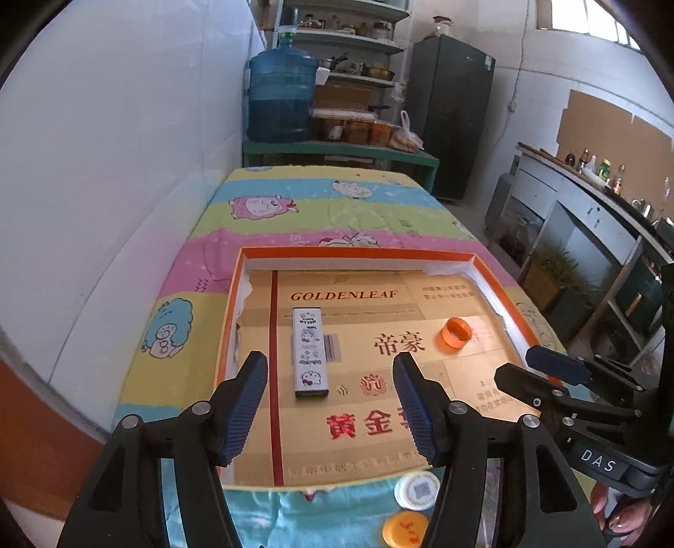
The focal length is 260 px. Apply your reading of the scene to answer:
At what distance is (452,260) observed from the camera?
0.315 metres

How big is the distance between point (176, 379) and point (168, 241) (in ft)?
0.628

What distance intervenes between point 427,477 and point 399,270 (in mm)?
238

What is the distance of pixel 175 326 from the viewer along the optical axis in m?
0.215

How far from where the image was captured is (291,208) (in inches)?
16.80

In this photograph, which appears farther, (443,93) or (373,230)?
(443,93)

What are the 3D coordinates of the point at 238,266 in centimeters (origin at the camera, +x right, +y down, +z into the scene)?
(-9.3, -2.2, 24.6)

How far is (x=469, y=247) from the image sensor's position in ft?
1.317

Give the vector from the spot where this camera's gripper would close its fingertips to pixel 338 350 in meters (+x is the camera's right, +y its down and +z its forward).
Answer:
(0.006, 0.017, 0.085)

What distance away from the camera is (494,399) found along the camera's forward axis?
7.44 inches

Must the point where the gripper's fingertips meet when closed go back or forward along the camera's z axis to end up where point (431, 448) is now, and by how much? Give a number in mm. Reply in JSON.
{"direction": "back", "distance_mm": 67}

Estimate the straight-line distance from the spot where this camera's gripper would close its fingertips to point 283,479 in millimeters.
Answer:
95

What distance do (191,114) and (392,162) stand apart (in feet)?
7.514

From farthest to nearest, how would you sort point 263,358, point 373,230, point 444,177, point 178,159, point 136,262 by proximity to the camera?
point 444,177 → point 373,230 → point 178,159 → point 136,262 → point 263,358

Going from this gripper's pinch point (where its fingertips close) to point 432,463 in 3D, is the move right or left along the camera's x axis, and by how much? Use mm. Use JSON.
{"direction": "right", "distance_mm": 31}

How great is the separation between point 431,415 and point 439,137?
219.4 cm

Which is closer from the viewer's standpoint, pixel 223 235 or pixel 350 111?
pixel 223 235

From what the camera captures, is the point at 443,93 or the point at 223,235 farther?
the point at 443,93

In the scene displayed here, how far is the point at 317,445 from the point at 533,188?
1.523 meters

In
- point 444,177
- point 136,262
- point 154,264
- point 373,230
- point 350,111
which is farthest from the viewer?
point 444,177

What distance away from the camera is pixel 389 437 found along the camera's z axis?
165 mm

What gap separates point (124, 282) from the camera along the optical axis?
0.598 ft

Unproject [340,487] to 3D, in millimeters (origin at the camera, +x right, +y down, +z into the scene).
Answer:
(5, 132, 135)

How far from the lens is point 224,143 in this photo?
1.773 ft

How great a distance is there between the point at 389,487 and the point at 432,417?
11.3cm

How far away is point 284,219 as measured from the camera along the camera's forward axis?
0.393 meters

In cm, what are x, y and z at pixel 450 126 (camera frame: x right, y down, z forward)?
(94.9, -129.9, 162.4)
